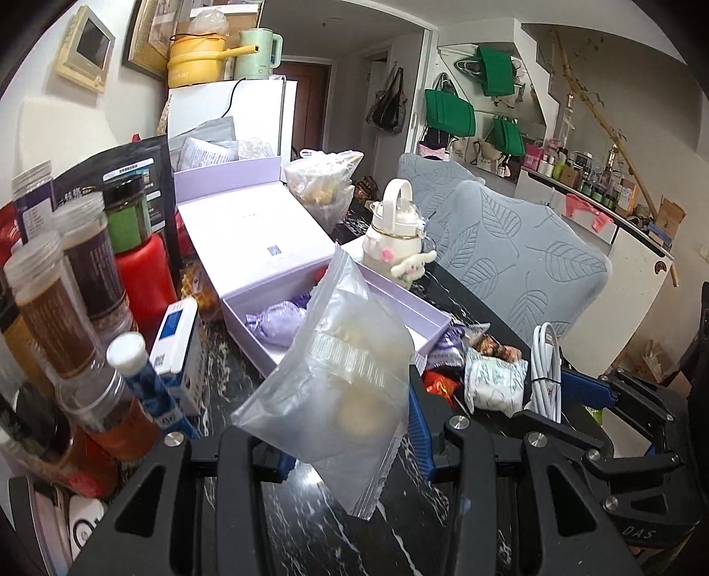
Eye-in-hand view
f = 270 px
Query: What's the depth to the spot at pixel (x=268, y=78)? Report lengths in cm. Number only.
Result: 76.2
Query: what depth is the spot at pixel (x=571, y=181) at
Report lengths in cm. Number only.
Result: 112.1
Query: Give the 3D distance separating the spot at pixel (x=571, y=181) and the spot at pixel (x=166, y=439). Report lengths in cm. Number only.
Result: 188.7
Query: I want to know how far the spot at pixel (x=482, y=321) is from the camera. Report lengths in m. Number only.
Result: 0.454
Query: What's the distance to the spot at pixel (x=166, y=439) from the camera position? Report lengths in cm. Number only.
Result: 6.1
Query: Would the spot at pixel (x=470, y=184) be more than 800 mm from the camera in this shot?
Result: no
